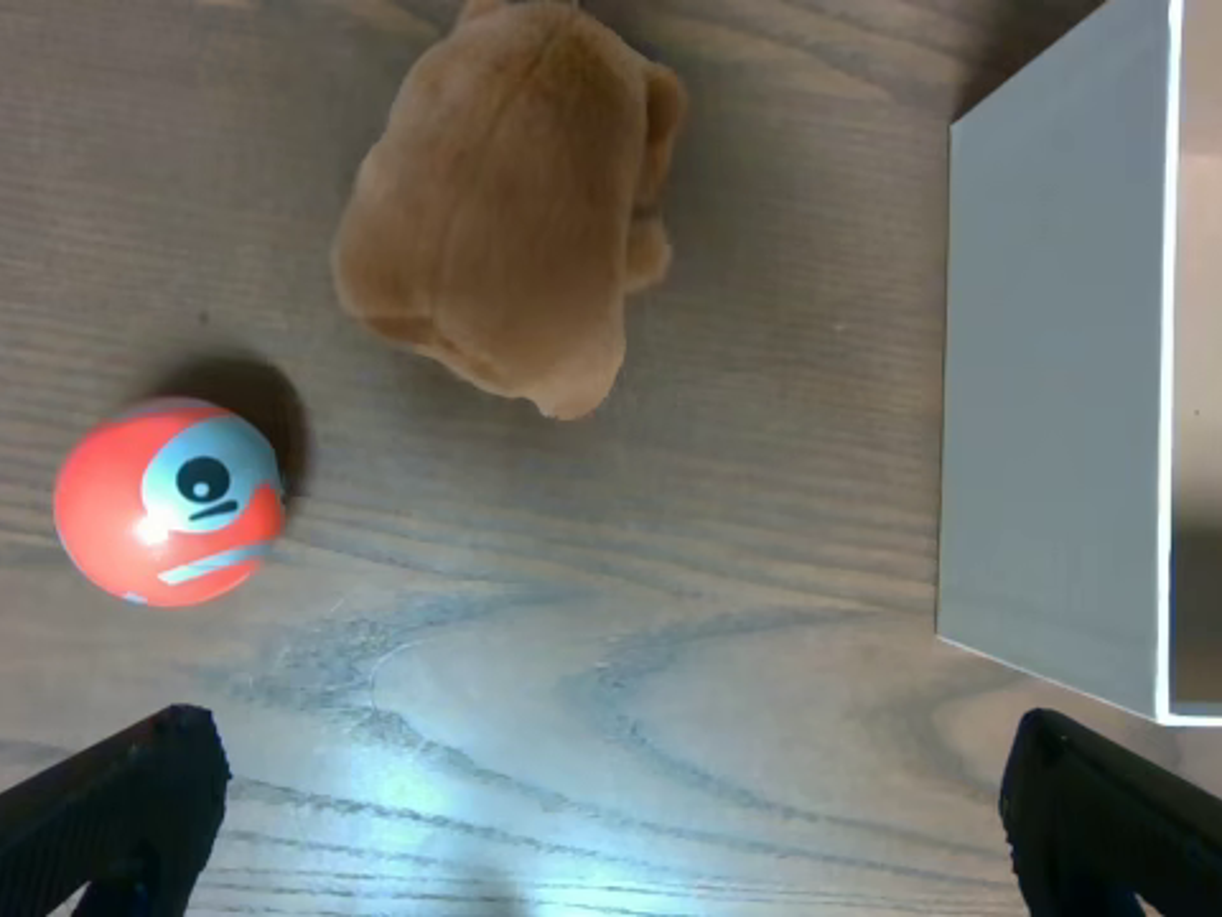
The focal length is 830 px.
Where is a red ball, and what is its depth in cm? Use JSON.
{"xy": [169, 500], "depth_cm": 21.3}
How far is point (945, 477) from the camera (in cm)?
29.4
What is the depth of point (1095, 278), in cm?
20.7
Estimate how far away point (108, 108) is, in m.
0.27
